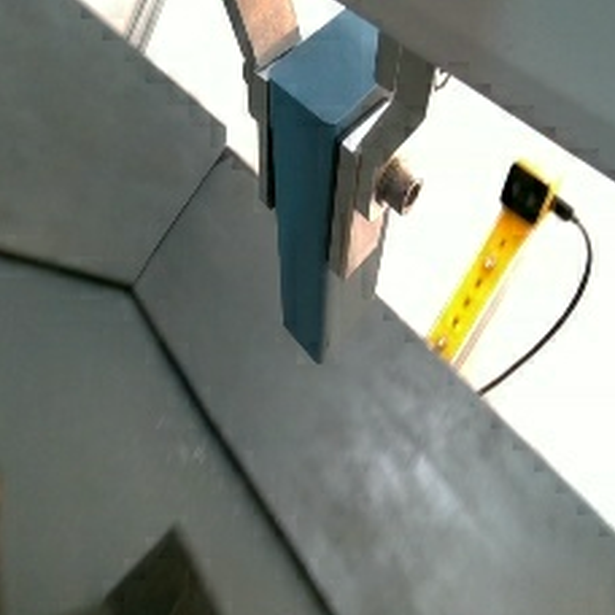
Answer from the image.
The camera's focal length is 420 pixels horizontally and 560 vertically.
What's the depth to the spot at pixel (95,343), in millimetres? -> 342
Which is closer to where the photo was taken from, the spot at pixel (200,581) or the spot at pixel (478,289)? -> spot at pixel (200,581)
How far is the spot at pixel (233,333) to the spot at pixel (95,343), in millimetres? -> 124
